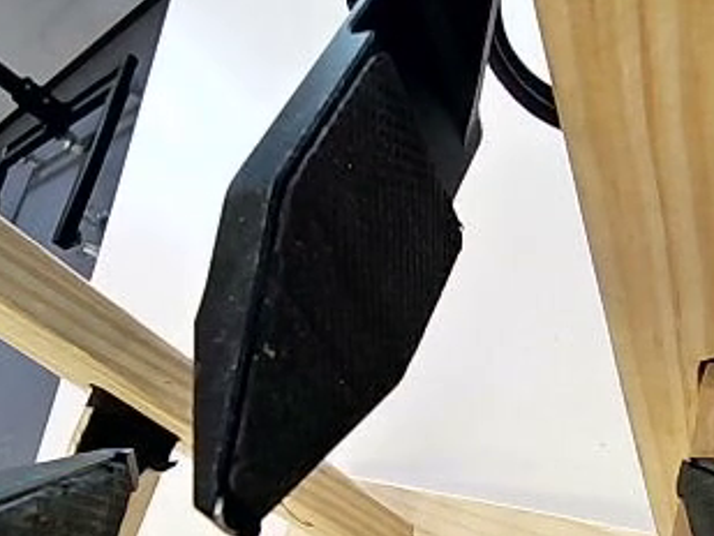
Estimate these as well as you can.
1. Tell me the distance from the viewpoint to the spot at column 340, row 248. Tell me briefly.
9.8cm.
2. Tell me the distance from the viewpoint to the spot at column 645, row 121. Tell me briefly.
9.4cm.
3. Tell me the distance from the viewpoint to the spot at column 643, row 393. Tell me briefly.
12.1cm.
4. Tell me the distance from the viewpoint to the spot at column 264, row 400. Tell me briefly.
8.8cm.
